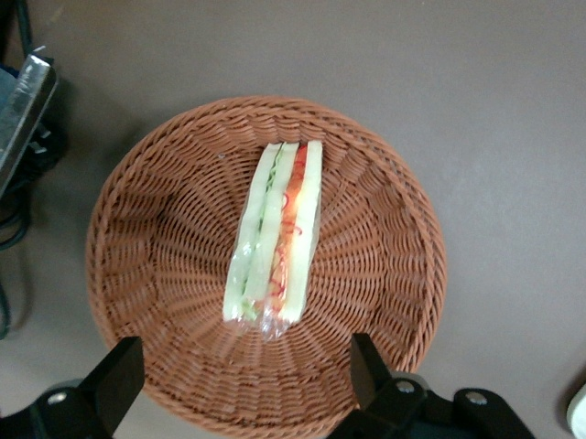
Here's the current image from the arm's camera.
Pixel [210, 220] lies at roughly 32 cm from the camera.
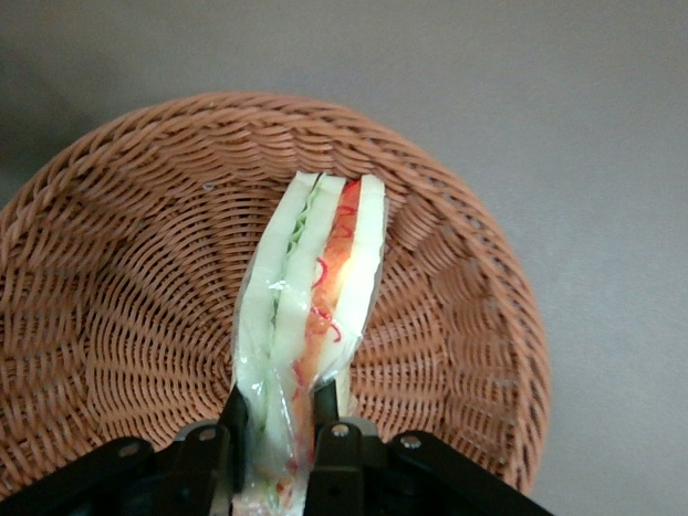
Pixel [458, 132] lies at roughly 24 cm from the camera.
